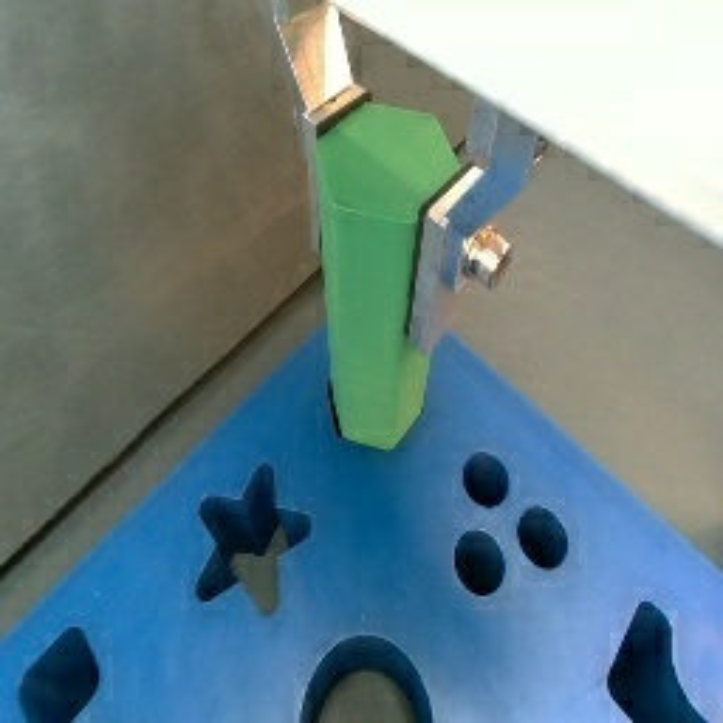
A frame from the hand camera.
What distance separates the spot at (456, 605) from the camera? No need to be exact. 16cm.
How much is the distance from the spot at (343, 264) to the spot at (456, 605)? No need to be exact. 10cm.
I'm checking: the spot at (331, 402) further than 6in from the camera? Yes.
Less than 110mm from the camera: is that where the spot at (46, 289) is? No.
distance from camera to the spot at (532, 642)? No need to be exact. 15cm.
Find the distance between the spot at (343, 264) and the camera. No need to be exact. 13cm.
